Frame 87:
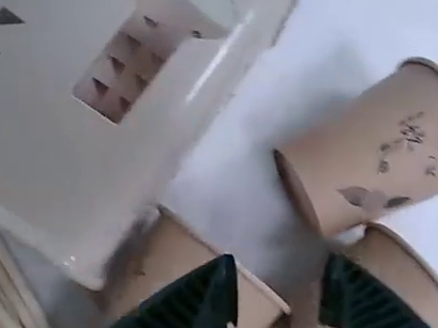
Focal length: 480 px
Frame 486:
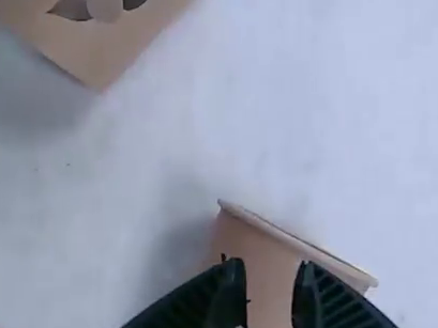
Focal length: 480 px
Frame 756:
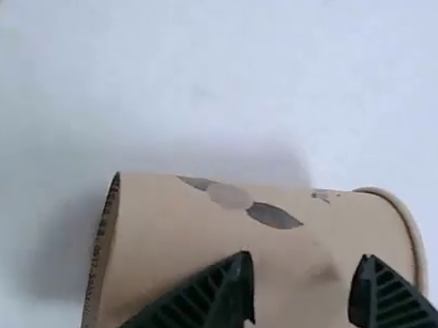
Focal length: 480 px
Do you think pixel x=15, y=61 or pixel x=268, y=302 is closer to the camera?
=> pixel x=268, y=302
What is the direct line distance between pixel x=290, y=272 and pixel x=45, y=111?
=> roughly 0.100 m
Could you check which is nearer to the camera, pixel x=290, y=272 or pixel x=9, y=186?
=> pixel x=290, y=272
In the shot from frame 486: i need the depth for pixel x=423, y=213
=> roughly 0.247 m
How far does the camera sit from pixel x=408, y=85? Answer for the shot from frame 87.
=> roughly 0.227 m
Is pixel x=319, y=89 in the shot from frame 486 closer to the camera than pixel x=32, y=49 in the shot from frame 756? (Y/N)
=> N
